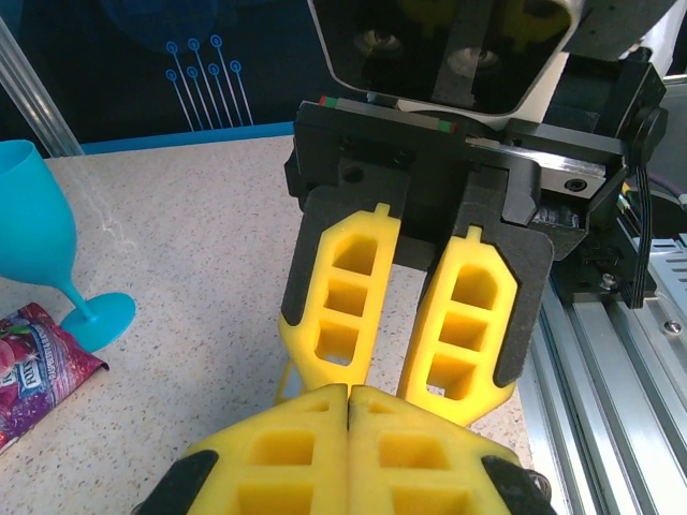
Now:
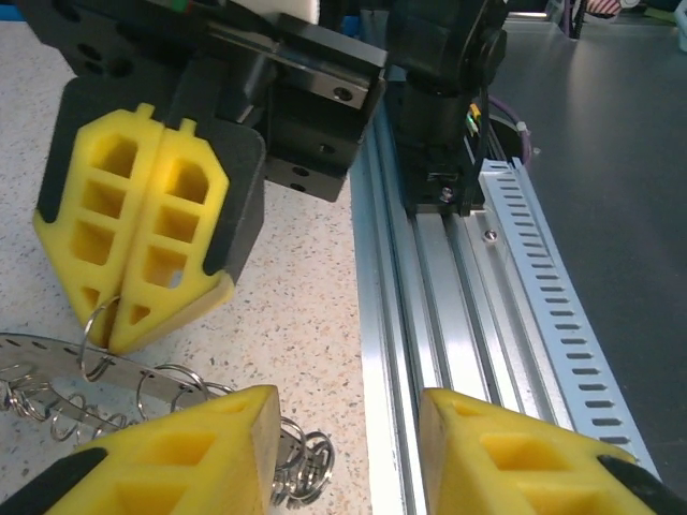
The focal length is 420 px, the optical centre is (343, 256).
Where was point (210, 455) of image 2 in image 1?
on the gripper
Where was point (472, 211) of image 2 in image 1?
[644, 300]
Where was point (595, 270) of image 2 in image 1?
out of view
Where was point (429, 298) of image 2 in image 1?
[605, 400]
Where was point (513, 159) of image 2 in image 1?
[681, 235]
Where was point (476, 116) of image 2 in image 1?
[625, 192]
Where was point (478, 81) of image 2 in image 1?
[635, 160]
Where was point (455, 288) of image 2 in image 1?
[636, 388]
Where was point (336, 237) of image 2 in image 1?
hidden
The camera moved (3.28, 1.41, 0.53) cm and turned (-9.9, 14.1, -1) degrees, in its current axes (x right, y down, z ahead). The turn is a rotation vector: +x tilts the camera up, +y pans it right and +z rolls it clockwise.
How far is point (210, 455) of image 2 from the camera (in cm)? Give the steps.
Match in image 1: it moves with the camera, so can't triangulate
Depth ≈ 6.3 cm
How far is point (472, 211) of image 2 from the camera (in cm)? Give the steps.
Match in image 1: (644, 300)
Lens distortion: small
Corrected for the turn = (644, 300) rotated by (9.9, -14.1, 1) degrees = (508, 230)
Disparity in x = 508 − 472 = 36 px
Pixels from centre = 508 − 343 = 165 px
Depth = (focal length × move right − pixels from centre × move ahead) ÷ disparity = (420 × 3.28 − 165 × 0.53) ÷ 36 = (1377.6 − 87.45) ÷ 36 = 1290.15 ÷ 36 = 35.8 cm
